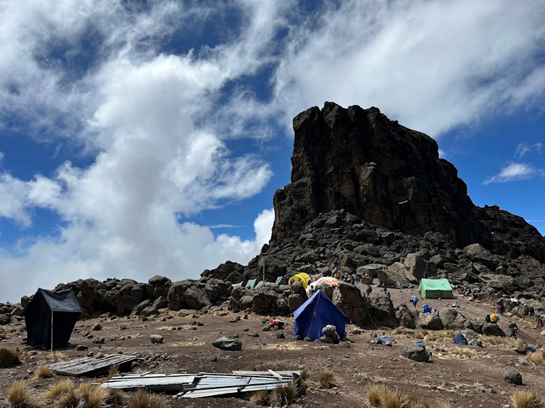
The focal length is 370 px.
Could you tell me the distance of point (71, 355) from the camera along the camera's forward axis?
14594 mm

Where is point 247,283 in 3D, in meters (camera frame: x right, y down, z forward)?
(-3.81, 12.16, 56.62)

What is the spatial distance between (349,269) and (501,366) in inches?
1674

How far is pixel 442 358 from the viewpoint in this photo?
49.4 feet

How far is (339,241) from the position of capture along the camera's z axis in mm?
76875

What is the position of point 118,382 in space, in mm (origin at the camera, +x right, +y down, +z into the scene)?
(-3970, 4601, 9508)

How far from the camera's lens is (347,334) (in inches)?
816

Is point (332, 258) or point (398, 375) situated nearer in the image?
point (398, 375)

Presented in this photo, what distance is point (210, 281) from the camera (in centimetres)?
4141

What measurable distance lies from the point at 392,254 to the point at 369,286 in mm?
28373

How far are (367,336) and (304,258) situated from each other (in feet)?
159

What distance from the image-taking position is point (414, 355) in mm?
14078

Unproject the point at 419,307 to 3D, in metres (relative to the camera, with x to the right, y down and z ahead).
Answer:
(13.67, 9.61, 34.41)

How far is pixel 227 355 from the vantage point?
14.0m

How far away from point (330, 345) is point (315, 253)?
5460 centimetres

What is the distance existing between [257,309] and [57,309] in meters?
15.2

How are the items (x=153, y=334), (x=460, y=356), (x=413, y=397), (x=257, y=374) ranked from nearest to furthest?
(x=413, y=397) → (x=257, y=374) → (x=460, y=356) → (x=153, y=334)

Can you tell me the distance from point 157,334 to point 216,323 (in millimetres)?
5278

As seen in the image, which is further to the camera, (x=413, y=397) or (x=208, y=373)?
(x=208, y=373)

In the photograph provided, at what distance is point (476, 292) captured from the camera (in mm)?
40250

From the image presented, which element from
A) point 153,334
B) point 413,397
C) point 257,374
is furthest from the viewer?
point 153,334

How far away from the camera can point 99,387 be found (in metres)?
8.59

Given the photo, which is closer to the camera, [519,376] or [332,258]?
[519,376]
